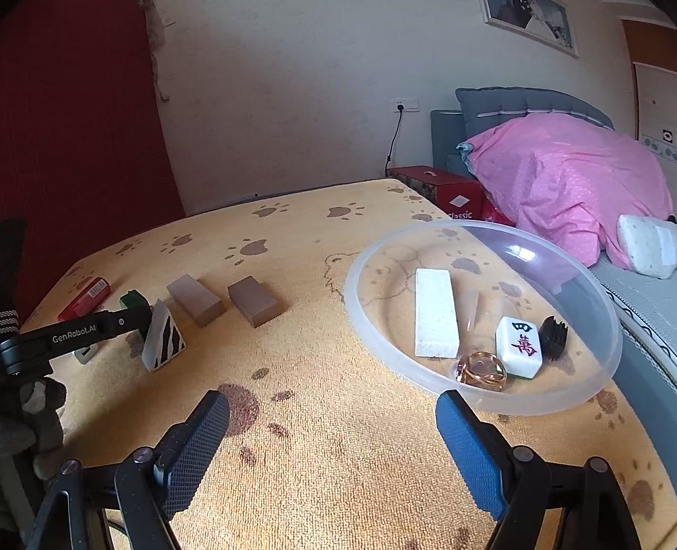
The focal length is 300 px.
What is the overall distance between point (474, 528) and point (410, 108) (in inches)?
75.04

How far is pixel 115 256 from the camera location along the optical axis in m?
0.460

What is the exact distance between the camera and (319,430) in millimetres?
156

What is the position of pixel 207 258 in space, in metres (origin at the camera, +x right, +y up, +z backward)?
(-0.172, 0.025, -0.367)

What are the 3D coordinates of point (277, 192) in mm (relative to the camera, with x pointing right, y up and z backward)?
(-355, 495, -1699)

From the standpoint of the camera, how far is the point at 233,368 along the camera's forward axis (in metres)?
0.203

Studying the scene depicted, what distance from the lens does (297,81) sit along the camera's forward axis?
1.401 metres

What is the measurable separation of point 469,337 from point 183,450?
19.9 centimetres

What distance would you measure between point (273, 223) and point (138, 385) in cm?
30.4

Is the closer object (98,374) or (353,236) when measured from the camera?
(98,374)

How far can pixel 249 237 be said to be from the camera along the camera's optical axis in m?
0.405

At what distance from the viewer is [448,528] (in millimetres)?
95

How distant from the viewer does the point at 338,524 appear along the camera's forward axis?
4.15 inches

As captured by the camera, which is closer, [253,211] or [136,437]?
[136,437]

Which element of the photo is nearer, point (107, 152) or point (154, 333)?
point (154, 333)

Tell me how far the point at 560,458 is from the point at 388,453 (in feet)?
0.352

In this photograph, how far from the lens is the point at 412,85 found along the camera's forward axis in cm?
149.7

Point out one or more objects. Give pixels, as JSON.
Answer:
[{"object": "clear bowl", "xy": [607, 353]}]
